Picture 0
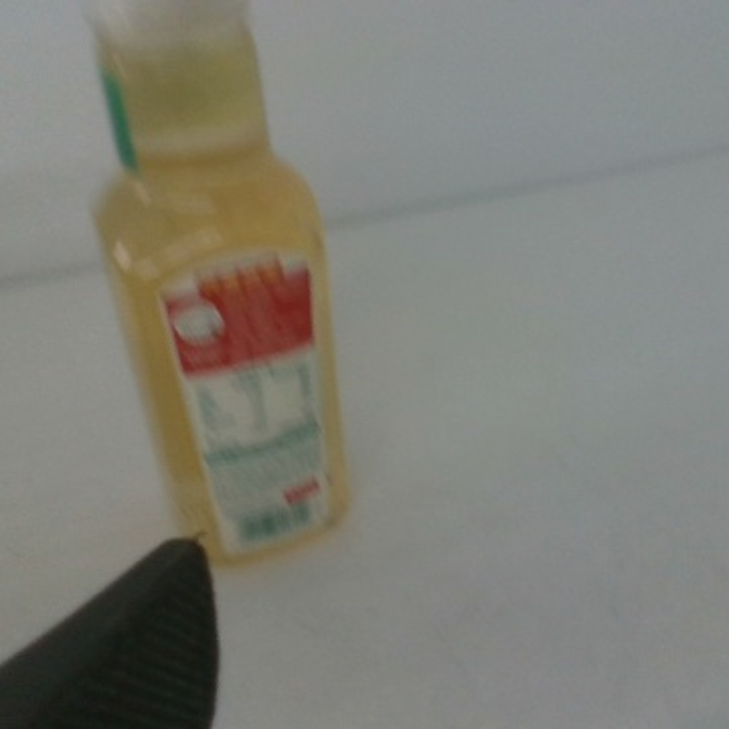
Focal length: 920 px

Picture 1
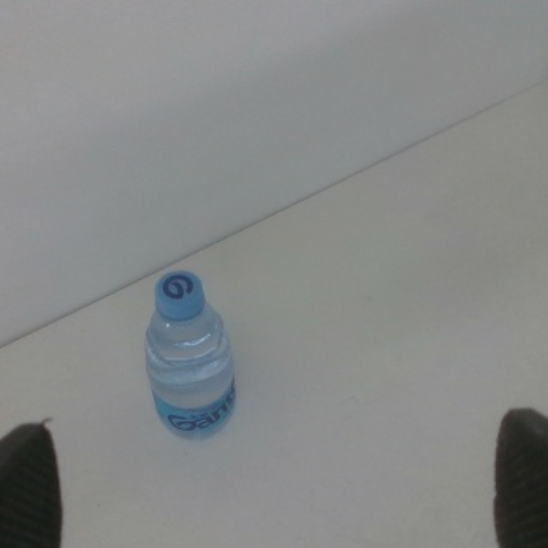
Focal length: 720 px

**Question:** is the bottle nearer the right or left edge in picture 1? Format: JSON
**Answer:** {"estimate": "left"}

